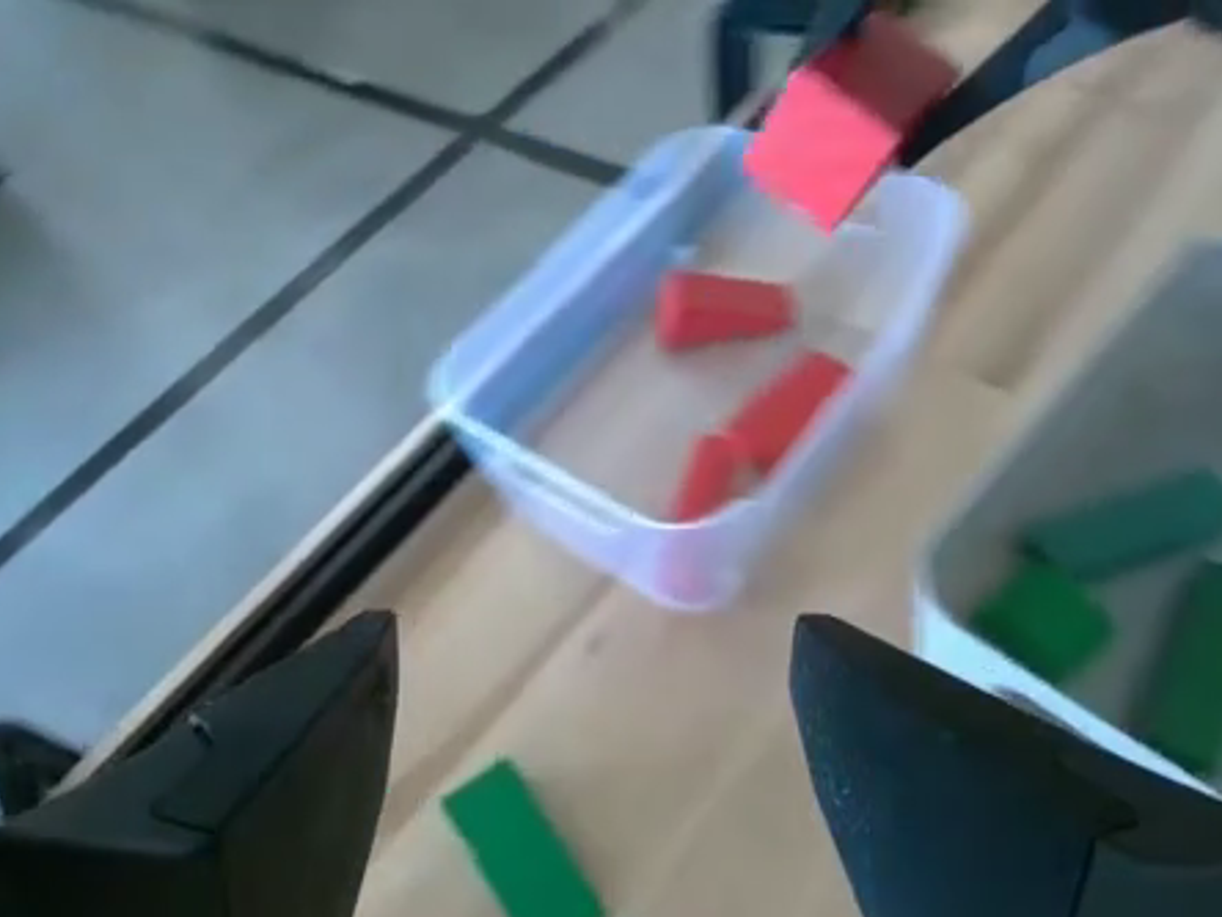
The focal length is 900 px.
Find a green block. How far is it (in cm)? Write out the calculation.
Pixel: (527, 863)
Edges: (488, 883), (560, 837)
Apparent span = sqrt((560 - 488)^2 + (883 - 837)^2) = 85 px
True span: about 3.1 cm
Distance from the camera = focal length * true span / apparent span = 900 * 3.1 / 85 = 32.8 cm
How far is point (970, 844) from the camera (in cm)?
7.3
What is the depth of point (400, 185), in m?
2.110
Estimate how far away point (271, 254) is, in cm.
208.0
